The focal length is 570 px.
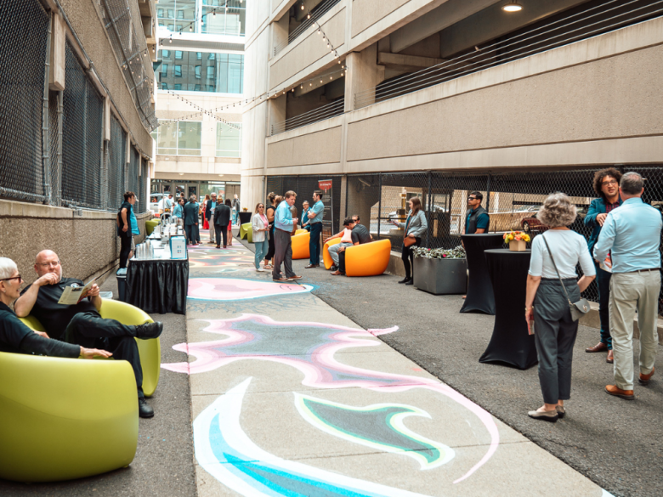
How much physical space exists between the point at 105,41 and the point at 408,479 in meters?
11.4

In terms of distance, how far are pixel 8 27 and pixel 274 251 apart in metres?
8.19

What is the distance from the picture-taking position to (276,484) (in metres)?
3.48

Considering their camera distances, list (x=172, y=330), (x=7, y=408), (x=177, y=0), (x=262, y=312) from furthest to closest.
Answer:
(x=177, y=0) → (x=262, y=312) → (x=172, y=330) → (x=7, y=408)

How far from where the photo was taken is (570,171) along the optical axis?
962cm

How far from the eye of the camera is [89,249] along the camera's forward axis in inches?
386

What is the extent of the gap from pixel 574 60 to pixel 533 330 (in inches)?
237

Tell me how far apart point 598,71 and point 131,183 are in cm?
1692

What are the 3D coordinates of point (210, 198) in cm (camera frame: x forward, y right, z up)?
(2733, -578, 239)

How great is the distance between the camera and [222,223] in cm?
1981

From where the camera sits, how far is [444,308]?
9383 mm

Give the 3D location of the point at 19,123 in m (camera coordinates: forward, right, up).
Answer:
(5.61, -3.05, 1.22)

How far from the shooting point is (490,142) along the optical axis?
11102 millimetres

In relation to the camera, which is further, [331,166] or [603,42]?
[331,166]

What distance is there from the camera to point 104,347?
4258mm

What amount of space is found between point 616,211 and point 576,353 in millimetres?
2154

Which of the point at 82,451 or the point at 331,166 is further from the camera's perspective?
the point at 331,166

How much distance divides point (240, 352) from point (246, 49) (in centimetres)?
2908

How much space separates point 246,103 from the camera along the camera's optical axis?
103 feet

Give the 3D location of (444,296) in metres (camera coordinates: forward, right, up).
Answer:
(10.66, 2.10, -0.90)

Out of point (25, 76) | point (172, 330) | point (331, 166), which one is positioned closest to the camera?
point (25, 76)

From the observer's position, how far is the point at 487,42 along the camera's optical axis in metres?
17.0

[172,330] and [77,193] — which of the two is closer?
[172,330]
